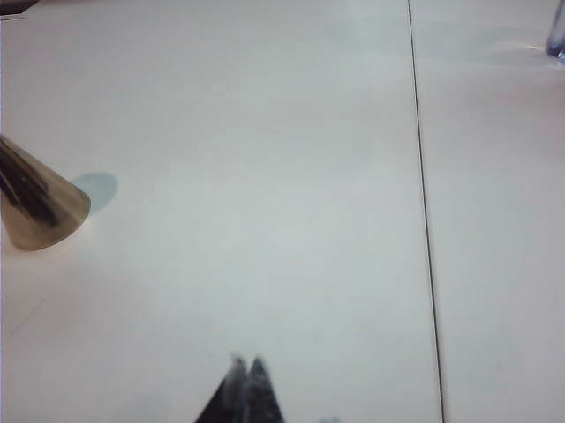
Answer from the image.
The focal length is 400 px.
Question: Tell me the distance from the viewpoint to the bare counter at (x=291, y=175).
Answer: Roughly 25.8 cm from the viewpoint.

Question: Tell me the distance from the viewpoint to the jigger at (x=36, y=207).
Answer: Roughly 23.5 cm from the viewpoint.

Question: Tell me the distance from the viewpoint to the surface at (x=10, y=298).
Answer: Roughly 22.3 cm from the viewpoint.

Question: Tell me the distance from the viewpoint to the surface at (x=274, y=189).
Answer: Roughly 25.2 cm from the viewpoint.

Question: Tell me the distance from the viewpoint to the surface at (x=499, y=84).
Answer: Roughly 29.2 cm from the viewpoint.

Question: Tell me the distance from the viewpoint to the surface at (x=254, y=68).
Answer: Roughly 36.0 cm from the viewpoint.

